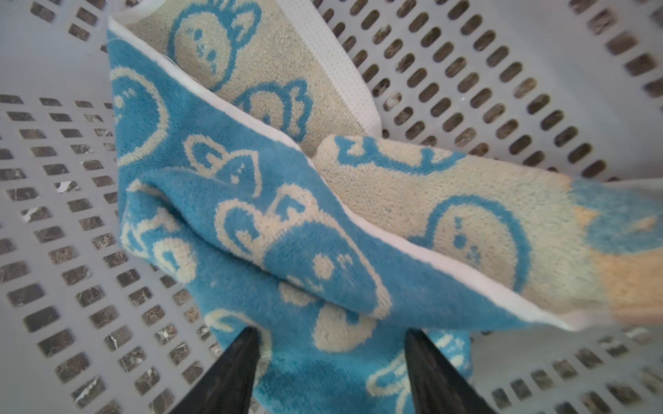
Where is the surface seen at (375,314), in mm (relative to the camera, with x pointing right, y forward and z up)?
(16, 84, -36)

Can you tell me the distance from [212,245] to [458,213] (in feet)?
0.333

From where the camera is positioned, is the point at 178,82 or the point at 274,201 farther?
the point at 178,82

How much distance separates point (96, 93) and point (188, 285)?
139 mm

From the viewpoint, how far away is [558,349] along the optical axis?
0.370ft

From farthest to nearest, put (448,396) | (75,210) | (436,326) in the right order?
(75,210), (436,326), (448,396)

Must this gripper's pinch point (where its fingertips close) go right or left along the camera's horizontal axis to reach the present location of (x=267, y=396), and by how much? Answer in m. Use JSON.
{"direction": "left", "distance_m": 0.023}

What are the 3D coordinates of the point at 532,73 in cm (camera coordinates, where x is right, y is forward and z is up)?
(9.7, 11.0, 6.0)

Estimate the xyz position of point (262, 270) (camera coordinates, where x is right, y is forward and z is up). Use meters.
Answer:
(-0.025, 0.087, -0.022)

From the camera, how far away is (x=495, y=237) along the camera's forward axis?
0.319 feet

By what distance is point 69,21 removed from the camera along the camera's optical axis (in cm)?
12.8

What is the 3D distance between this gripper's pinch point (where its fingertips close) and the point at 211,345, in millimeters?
67

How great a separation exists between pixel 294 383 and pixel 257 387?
0.014 m

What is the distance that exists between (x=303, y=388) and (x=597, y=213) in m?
0.129

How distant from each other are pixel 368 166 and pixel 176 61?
0.134 meters

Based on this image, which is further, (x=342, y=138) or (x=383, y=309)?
(x=342, y=138)

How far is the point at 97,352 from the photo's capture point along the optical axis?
0.299ft

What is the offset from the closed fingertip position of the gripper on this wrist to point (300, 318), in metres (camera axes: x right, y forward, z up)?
(-0.010, -0.010, 0.012)

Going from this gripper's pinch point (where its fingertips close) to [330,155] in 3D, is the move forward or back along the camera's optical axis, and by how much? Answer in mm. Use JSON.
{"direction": "forward", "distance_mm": 21}

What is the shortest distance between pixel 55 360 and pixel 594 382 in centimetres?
21.6

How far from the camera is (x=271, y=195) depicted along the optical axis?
97 mm

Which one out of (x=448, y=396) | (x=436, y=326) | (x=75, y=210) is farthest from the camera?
(x=75, y=210)

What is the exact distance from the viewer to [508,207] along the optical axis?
9.6cm

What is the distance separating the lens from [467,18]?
0.112 metres

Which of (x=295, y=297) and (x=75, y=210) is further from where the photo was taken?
(x=75, y=210)

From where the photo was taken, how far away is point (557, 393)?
4.13 inches

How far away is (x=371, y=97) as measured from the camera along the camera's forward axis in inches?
4.80
